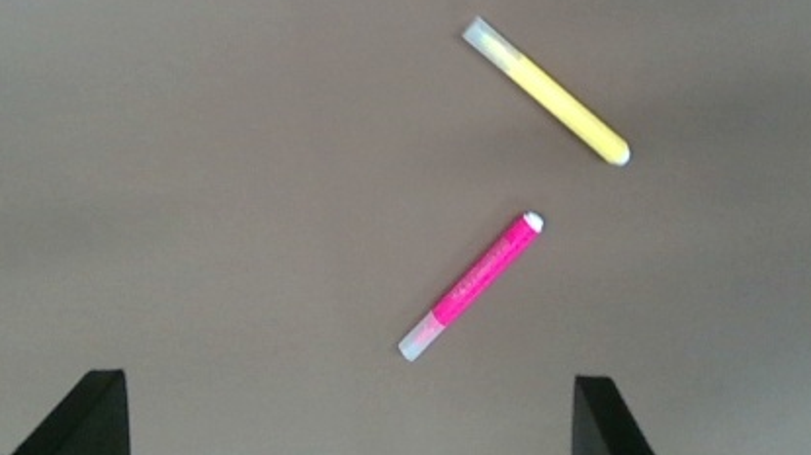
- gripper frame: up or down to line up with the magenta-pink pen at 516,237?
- down
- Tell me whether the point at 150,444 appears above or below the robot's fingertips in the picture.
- below
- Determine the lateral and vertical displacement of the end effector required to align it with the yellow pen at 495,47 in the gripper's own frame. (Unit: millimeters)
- 66 mm to the right / 68 mm up
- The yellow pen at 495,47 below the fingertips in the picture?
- no
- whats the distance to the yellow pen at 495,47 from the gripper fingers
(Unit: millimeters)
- approx. 313 mm
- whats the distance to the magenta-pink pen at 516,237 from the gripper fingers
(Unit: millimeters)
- approx. 343 mm
